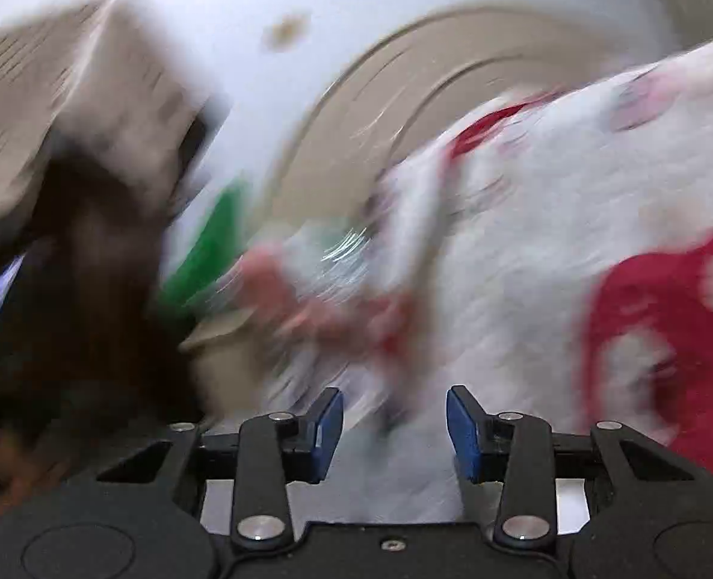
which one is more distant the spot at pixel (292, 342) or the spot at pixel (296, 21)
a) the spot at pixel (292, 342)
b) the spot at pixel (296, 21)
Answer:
b
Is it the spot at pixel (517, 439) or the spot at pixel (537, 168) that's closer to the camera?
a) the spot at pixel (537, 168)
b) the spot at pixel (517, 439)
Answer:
b
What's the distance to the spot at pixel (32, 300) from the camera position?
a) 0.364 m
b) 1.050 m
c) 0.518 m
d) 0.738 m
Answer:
a
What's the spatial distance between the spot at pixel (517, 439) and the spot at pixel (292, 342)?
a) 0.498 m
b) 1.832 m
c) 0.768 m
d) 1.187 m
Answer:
a
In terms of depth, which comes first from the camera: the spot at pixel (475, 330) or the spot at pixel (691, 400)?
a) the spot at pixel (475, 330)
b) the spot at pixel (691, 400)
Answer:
b
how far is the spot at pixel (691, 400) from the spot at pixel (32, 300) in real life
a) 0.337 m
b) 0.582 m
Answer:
b
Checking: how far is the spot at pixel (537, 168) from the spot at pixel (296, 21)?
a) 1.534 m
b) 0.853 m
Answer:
b
